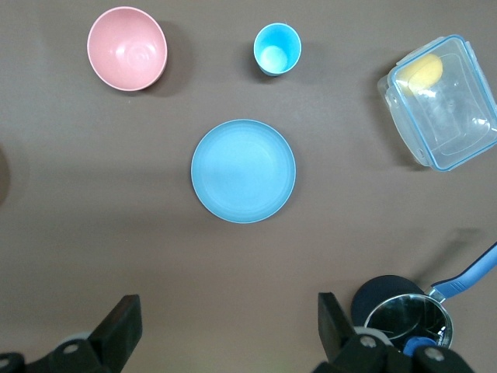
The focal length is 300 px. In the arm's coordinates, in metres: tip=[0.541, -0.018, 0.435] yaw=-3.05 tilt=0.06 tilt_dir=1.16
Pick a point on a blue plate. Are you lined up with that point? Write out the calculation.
Blue plate: at (244, 171)
Spot straight below the gripper: (248, 181)
Gap right in the image: about -0.009 m
Gap up in the image: about 0.021 m
Image right, in the arm's axes = (cos(yaw), sin(yaw)) = (cos(-3.05), sin(-3.05)) = (-0.996, -0.091)
Image up, in the arm's axes = (-sin(yaw), cos(yaw)) = (0.091, -0.996)
Move = gap right * image right + gap up * image up = -0.009 * (-0.996, -0.091) + 0.021 * (0.091, -0.996) = (0.011, -0.020) m
Target = tip + move = (0.541, -0.018) + (0.011, -0.020) = (0.552, -0.038) m
Distance to move = sqrt(0.011^2 + (-0.020)^2) = 0.023 m
Lined up (within 0.02 m)? 0.023 >= 0.02, so no
